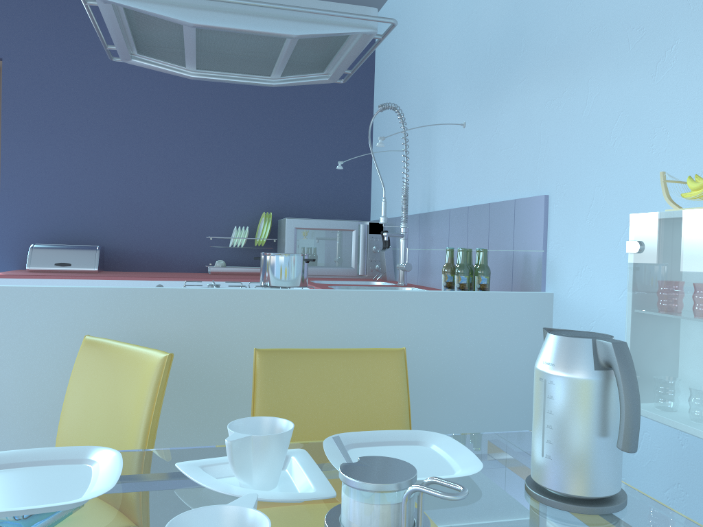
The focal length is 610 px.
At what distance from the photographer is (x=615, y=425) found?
31.0 inches

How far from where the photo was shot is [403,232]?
9.86 feet

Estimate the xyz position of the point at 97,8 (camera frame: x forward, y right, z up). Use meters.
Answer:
(3.65, -1.52, 1.53)

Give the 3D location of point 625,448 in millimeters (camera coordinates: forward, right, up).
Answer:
(750, 338, -228)

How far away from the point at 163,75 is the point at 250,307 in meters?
2.54

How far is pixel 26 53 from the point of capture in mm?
3560

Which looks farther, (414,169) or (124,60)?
(414,169)

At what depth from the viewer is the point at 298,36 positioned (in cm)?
178

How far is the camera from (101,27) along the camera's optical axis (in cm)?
366

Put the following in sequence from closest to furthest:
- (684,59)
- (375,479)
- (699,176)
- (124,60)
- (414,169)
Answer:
(375,479) → (699,176) → (684,59) → (124,60) → (414,169)

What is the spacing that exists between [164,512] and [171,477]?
12 centimetres

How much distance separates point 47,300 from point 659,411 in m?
1.51

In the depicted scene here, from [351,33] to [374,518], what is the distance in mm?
1514

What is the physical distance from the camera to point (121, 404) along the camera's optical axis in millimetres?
1277

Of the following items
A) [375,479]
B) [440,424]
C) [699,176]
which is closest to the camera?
[375,479]

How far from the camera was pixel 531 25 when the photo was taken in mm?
2147

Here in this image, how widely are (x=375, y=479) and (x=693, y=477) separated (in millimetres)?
1087

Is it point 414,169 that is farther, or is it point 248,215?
point 248,215

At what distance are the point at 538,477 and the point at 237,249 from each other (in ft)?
10.6

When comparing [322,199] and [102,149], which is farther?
[322,199]

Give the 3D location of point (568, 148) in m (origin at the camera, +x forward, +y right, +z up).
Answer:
(1.91, 0.68, 0.36)

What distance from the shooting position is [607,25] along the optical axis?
174 centimetres

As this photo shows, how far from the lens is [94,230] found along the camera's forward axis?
3677 millimetres
